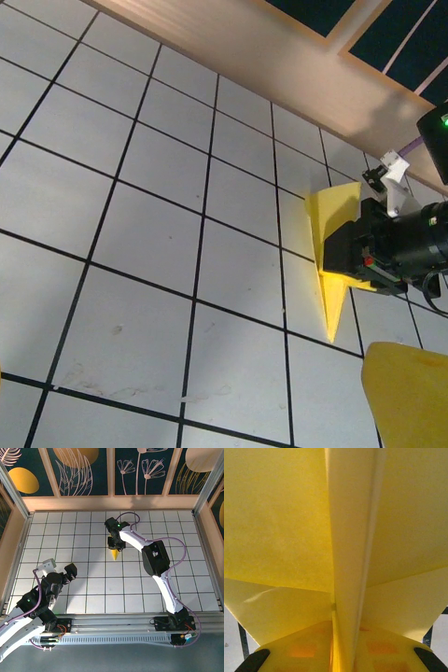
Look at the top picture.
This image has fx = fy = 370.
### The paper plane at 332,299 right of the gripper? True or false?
True

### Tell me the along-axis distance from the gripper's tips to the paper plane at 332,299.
Close to 0.248 meters.

